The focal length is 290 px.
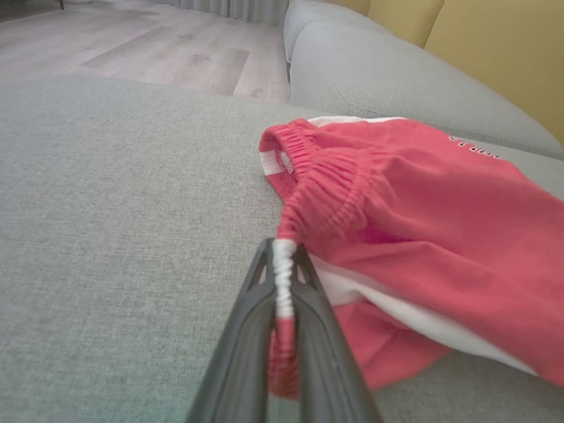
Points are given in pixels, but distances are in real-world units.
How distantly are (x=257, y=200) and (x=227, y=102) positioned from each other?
7.24 inches

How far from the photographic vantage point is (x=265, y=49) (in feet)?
7.40

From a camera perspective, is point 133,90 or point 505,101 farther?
point 505,101

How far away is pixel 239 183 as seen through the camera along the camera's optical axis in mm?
202

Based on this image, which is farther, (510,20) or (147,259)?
(510,20)

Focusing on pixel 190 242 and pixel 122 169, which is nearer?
pixel 190 242

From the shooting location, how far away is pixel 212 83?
4.749 ft

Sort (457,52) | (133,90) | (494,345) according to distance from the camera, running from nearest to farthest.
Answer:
(494,345) → (133,90) → (457,52)

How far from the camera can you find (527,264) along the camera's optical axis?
0.537 feet

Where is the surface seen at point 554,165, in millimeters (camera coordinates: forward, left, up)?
(368, -357, 61)

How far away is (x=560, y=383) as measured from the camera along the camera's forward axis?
4.59 inches

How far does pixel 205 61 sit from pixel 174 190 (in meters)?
1.78

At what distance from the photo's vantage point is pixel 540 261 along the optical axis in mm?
168

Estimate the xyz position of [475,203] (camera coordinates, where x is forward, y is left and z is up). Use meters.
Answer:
(0.154, -0.104, 0.004)

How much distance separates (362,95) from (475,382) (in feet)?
1.78

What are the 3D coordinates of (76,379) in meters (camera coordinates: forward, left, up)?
(0.102, 0.078, -0.063)

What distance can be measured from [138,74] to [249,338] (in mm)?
1596

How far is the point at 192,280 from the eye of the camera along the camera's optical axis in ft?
0.46

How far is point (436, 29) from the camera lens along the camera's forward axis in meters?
1.32

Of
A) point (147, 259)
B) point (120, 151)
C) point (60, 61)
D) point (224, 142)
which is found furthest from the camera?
point (60, 61)

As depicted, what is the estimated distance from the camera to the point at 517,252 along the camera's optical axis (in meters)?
0.17

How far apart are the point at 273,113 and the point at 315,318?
281 mm

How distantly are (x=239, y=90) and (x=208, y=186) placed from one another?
136.7 centimetres
